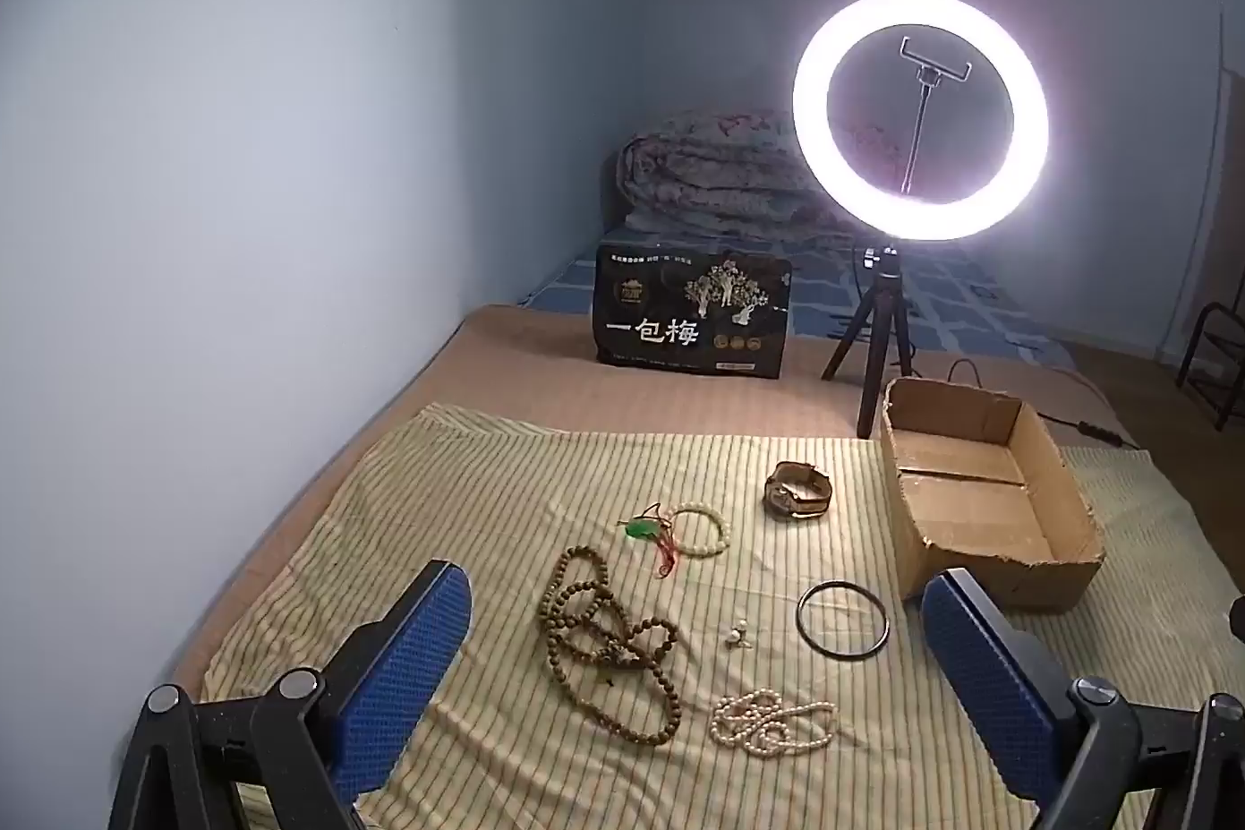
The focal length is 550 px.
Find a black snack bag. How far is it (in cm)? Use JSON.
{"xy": [686, 310], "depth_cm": 63.8}
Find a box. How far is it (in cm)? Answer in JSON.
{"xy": [984, 496], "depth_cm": 47.3}
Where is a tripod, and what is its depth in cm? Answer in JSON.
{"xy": [880, 306], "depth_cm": 55.4}
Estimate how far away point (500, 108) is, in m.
0.711
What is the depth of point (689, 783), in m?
0.261
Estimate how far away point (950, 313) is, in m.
0.958
